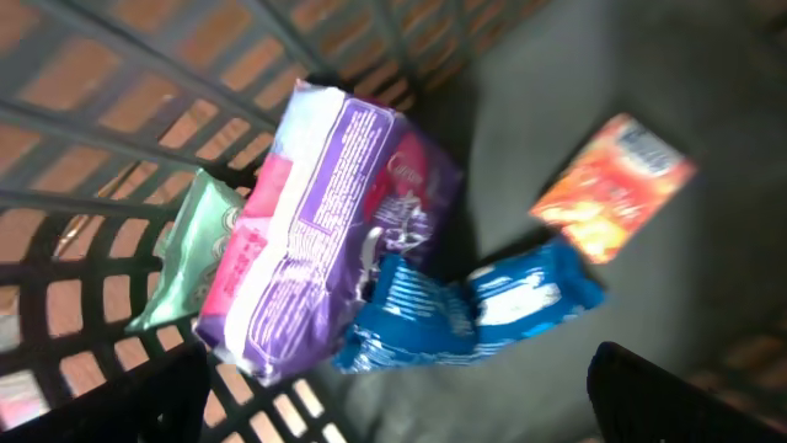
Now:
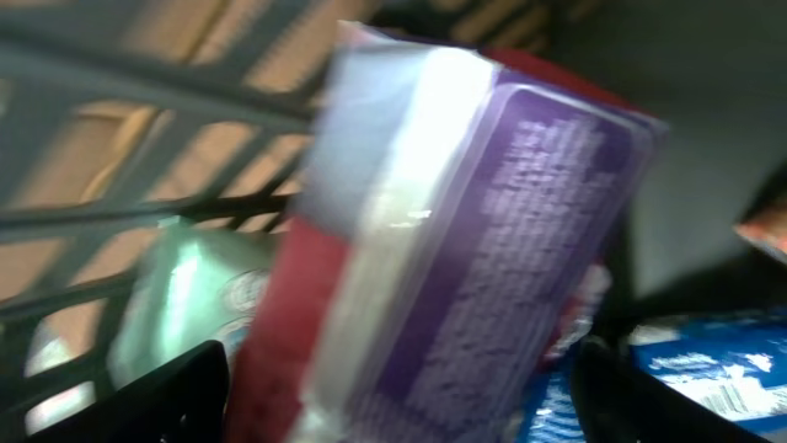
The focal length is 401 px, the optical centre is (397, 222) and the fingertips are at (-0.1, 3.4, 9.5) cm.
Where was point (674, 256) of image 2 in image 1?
[498, 231]
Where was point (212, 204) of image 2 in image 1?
[223, 170]
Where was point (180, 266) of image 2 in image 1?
[205, 193]
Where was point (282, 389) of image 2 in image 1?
[255, 238]
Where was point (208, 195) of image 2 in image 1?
[223, 162]
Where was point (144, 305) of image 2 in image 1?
[181, 217]
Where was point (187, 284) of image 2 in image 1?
[207, 205]
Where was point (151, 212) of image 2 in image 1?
[194, 162]
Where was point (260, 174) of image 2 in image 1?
[249, 156]
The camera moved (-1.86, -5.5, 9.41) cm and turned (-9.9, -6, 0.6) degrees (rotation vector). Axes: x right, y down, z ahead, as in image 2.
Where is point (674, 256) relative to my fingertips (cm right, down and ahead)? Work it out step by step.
Same point in image 1: (498, 231)
Lens distortion: small
Corrected for the turn = (498, 231) rotated by (9.9, 6, -0.6) degrees = (545, 159)
Disparity in x = 545 - 674 = -129 px
Pixels from centre = 545 - 397 = 148 px
Depth = (focal length · move right - pixels from centre · move ahead) / disparity = (401 · (-1.86) - 148 · 9.41) / (-129) = (-745.86 - 1392.68) / (-129) = -2138.54 / (-129) = 16.6 cm
Right of the camera = (x - centre x) · depth / focal length = (674 - 397) · 16.6 / 401 = 11.5 cm
Down from the camera = (y - centre y) · depth / focal length = (256 - 222) · 16.6 / 401 = 1.4 cm
From the fingertips = (right, down, depth) - fingertips = (11.5, 1.4, 16.6) - (-0.1, 3.4, 9.5) = (11.6, -2.0, 7.1) cm
Between the fingers? no
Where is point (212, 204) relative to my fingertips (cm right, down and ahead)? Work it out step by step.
Same point in image 1: (223, 170)
Lens distortion: small
Corrected for the turn = (223, 170) rotated by (9.9, 6, -0.6) degrees = (265, 102)
Disparity in y = 102 - 204 = -102 px
Pixels from centre = 102 - 222 = -120 px
Depth = (focal length · move down - pixels from centre · move ahead) / disparity = (401 · (-5.5) - (-120) · 9.41) / (-102) = (-2205.5 - (-1129.2)) / (-102) = -1076.3 / (-102) = 10.6 cm
Right of the camera = (x - centre x) · depth / focal length = (212 - 397) · 10.6 / 401 = -4.9 cm
Down from the camera = (y - centre y) · depth / focal length = (204 - 222) · 10.6 / 401 = -0.5 cm
From the fingertips = (right, down, depth) - fingertips = (-4.9, -0.5, 10.6) - (-0.1, 3.4, 9.5) = (-4.8, -3.9, 1.1) cm
Between the fingers? no
